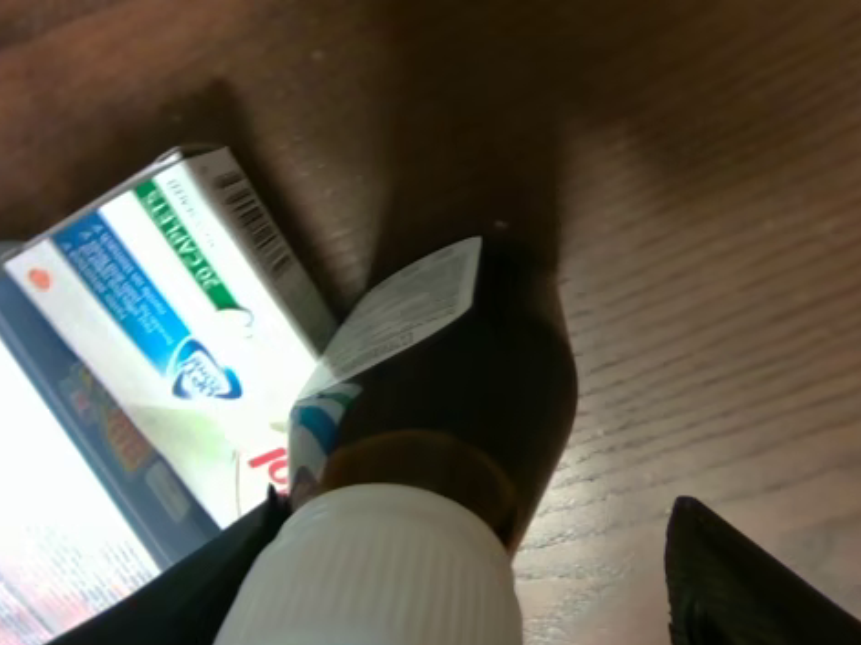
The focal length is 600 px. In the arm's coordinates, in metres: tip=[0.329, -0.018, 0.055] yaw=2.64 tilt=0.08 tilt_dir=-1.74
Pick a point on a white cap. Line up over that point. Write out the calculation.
White cap: at (381, 576)
Spot straight below the gripper: (490, 368)
Offset right in the image ~ -0.009 m
Offset up in the image ~ 0.024 m (measured in the arm's xy plane; from this camera angle, the point appears below the landing spot)
Image right, in the arm's axes = (cos(yaw), sin(yaw)) = (cos(2.64), sin(2.64)) = (-0.877, 0.481)
Image up, in the arm's axes = (-sin(yaw), cos(yaw)) = (-0.481, -0.877)
Move = offset right * image right + offset up * image up = -0.009 * (-0.877, 0.481) + 0.024 * (-0.481, -0.877) = (-0.004, -0.025) m
New position = tip + move = (0.329, -0.018) + (-0.004, -0.025) = (0.325, -0.043) m
Length of the move = sqrt((-0.004)**2 + (-0.025)**2) = 0.025 m
Lined up before moving (within 0.02 m)? 0.025 >= 0.02, so no
